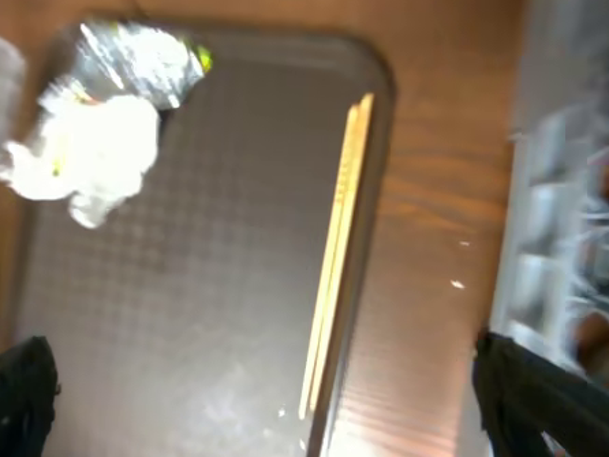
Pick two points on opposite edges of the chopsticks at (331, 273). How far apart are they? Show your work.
Real size ≈ 24.3 cm
Edge pixels: (308, 413), (362, 97)
Size in the image = sqrt((362 - 308)^2 + (413 - 97)^2) = 321 px
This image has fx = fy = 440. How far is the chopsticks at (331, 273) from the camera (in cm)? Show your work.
Depth = focal length * real size / size in the image = 440 * 24.3 / 321 = 33.3 cm
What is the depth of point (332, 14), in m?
0.332
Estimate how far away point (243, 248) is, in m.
0.349
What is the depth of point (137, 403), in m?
0.373
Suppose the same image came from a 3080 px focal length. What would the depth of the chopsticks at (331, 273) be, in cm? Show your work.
Depth = focal length * real size / size in the image = 3080 * 24.3 / 321 = 233.2 cm
